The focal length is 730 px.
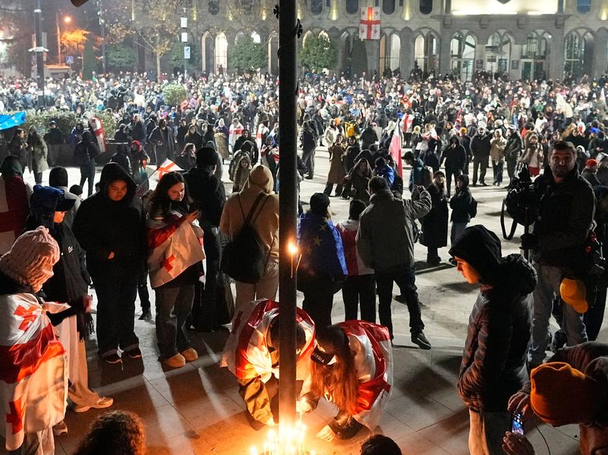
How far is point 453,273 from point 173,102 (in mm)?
23126

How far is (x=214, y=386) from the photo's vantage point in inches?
228

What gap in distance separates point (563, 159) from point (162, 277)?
11.1 feet

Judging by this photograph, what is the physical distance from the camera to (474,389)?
3.61 metres

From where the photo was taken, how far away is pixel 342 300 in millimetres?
8588

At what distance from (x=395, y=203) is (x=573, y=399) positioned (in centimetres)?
422

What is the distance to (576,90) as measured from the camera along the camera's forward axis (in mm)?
37323

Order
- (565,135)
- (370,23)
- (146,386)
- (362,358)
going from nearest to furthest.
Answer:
(362,358) < (146,386) < (565,135) < (370,23)

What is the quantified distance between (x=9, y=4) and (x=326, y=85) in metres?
36.9

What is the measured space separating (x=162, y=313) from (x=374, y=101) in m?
27.7

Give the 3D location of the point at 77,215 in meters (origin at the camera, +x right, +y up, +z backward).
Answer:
(-1.84, 0.10, -5.82)

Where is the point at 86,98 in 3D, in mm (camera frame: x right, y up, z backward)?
(-9870, 5853, -32314)

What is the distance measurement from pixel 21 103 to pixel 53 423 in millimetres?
28599

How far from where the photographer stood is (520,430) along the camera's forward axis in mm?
3032

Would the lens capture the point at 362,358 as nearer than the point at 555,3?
Yes

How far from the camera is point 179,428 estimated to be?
5.07 metres

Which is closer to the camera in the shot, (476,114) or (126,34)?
(476,114)

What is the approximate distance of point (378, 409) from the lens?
4.79 metres

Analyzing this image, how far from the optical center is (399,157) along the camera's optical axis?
47.9 ft

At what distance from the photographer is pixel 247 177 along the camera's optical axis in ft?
22.6

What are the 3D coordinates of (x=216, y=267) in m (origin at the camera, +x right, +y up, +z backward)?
(-0.86, -0.39, -7.06)

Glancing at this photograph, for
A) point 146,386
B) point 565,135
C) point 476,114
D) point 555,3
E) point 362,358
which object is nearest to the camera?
point 362,358

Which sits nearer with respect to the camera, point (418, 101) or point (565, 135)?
point (565, 135)
